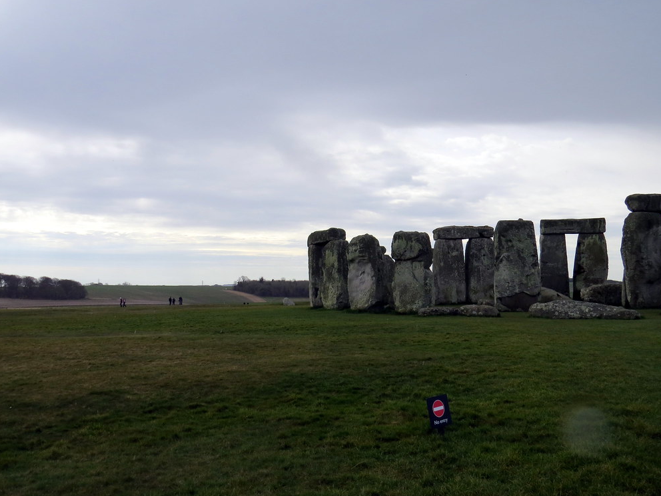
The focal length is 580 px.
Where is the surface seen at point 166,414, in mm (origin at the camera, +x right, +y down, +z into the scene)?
(-2363, 2393, 8371)

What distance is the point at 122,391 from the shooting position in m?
9.36

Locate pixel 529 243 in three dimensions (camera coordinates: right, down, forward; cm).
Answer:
(747, -16, 2197)

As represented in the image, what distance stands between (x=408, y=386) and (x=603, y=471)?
3891 mm

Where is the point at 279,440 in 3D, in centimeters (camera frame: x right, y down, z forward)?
(-63, 238, 720)

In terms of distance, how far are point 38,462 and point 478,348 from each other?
27.5ft

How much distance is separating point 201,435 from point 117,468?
1.21 metres

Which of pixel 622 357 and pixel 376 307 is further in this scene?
pixel 376 307

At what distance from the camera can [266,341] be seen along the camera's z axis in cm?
1441

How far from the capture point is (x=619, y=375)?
29.9ft

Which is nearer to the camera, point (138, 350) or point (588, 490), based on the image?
point (588, 490)

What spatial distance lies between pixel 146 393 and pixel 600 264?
23172 mm

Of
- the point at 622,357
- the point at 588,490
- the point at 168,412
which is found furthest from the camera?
the point at 622,357

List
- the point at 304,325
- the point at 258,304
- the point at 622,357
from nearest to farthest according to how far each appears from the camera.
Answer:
1. the point at 622,357
2. the point at 304,325
3. the point at 258,304

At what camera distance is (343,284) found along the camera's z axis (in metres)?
24.7

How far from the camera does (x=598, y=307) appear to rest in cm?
1735

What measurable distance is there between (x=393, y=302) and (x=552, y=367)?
1276cm

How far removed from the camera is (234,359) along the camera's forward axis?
11811mm

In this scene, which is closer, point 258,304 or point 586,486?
point 586,486

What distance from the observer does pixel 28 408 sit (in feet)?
27.9

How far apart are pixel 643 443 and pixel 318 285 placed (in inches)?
842

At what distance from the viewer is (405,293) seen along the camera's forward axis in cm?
2095

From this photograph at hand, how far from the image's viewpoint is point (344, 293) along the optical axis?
24.7m
